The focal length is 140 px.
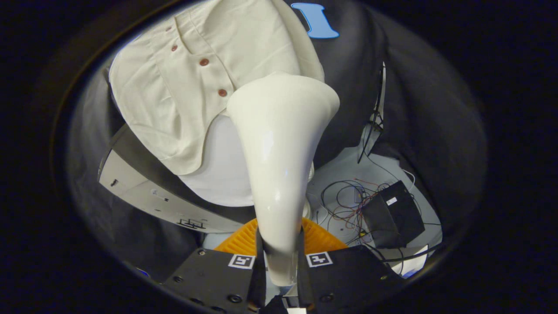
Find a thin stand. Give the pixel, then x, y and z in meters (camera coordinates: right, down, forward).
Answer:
(376, 108), at (0.689, -0.451, 0.803)

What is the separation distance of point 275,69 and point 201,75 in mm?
120

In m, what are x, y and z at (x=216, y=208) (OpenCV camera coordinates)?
(-0.260, 0.205, 0.494)

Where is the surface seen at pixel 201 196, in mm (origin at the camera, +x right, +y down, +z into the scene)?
(-223, 107, 340)

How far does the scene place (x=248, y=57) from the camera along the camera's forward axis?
0.517ft

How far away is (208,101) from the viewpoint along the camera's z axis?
0.189 m

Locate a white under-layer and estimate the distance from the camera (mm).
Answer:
[222, 165], 286 mm

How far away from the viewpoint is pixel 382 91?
2.247 feet

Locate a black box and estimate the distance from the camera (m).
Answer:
[392,214], 0.481 m

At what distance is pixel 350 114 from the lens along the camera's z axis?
77.7 cm

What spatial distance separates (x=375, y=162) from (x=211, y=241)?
1625mm

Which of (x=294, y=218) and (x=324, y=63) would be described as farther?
(x=324, y=63)

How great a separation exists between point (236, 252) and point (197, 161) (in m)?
0.248

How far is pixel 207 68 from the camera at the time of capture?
0.152 metres

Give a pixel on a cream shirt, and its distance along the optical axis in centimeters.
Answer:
[191, 83], 15.9 centimeters

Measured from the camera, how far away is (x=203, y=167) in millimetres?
280

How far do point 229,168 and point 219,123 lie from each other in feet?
0.387

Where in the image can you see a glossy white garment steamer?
[279,148]

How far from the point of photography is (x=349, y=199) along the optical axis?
3.103ft

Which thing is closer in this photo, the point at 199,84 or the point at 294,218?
the point at 294,218

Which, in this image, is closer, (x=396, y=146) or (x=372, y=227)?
(x=372, y=227)

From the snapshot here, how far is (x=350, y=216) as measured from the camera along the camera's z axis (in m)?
0.856
